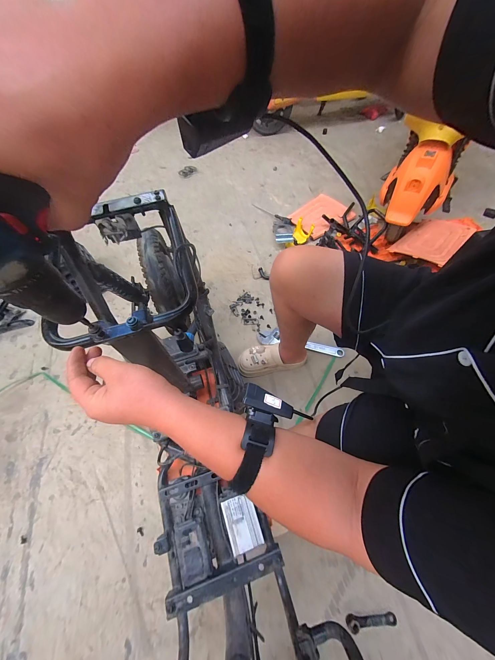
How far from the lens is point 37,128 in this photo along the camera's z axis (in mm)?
130

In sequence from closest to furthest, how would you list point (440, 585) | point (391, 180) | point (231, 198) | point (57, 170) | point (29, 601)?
point (57, 170) < point (440, 585) < point (29, 601) < point (391, 180) < point (231, 198)

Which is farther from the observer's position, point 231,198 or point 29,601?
point 231,198

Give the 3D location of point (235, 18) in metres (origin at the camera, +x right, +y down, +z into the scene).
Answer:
(-0.007, -0.175, 0.132)

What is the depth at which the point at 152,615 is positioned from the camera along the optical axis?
2.004 feet

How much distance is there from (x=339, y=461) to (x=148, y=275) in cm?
62.0

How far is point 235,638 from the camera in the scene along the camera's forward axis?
38.6cm

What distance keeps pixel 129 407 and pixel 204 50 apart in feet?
0.95

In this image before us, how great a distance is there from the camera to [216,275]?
1.18m

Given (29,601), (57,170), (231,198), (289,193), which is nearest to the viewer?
(57,170)

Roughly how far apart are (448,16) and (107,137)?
9.64 inches

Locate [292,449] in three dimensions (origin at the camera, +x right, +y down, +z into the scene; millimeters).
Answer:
(51, 137, 269)

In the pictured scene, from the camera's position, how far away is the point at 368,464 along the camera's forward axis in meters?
0.28

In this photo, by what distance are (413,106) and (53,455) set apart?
119.1 centimetres

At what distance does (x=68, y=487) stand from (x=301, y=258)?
994 millimetres

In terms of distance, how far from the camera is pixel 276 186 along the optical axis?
1.55 meters

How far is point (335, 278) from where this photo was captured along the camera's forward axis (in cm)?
49.3

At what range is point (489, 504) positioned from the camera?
7.47 inches

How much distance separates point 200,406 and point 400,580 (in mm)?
244

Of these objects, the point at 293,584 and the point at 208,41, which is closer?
the point at 208,41

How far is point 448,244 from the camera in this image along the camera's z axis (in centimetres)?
104.4

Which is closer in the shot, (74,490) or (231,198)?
(74,490)

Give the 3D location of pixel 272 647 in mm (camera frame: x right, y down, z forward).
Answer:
(59, 748, 552)
